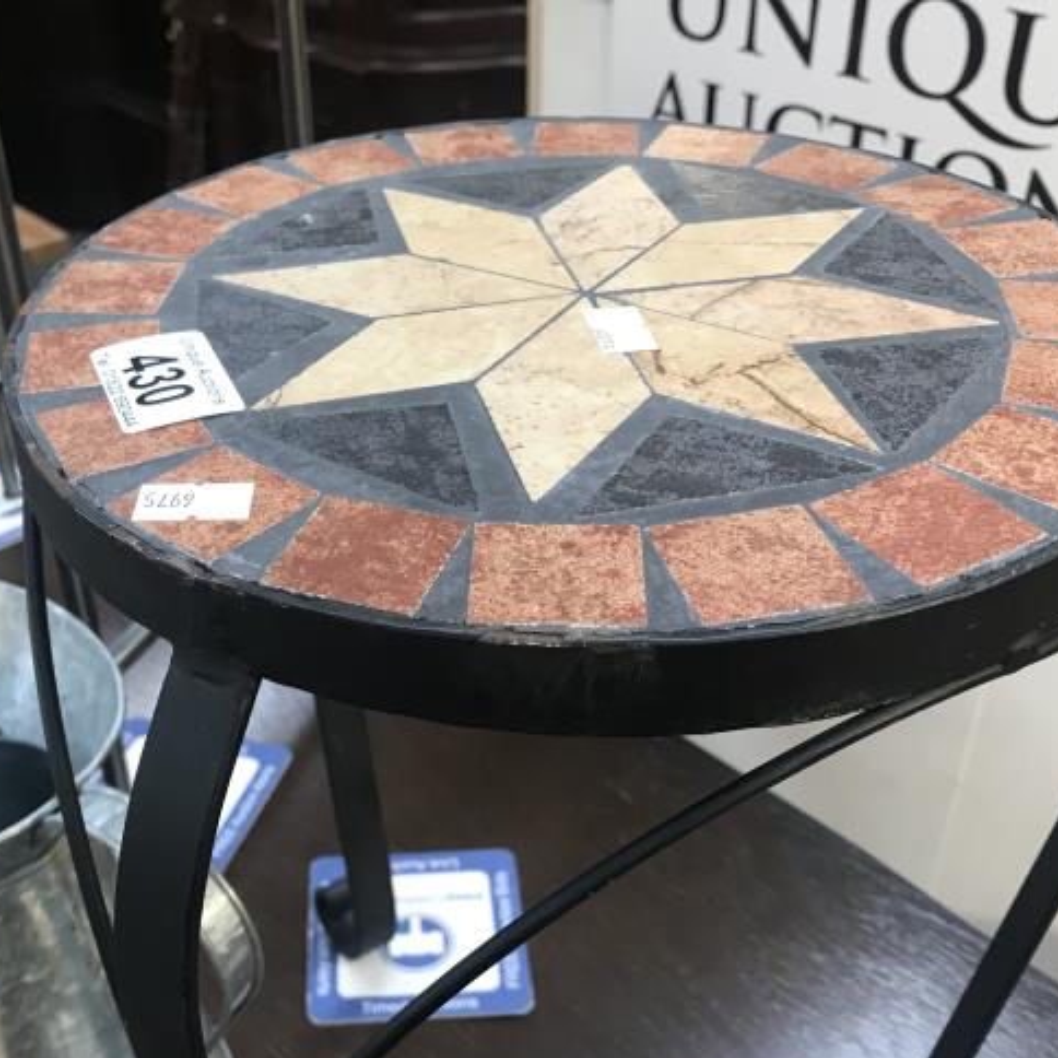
Longest side of the red tile segment at pixel (927, 523) — how long? (in metres) Answer: 0.050m.
Out of the blue auction card at pixel (422, 941) and the red tile segment at pixel (927, 523), which is closer in? Answer: The red tile segment.
Could you tell me whether the blue auction card at pixel (422, 941) would fit into a gap 0.2m wide? Write 1 for yes and 0 for no. Answer: 1
width of the white paper tag at pixel (165, 381)? (in metres) Answer: 0.037m.
What's the spatial distance between the red tile segment at pixel (927, 523) and the white paper tag at pixel (165, 381)? (in metres) Answer: 0.196m.
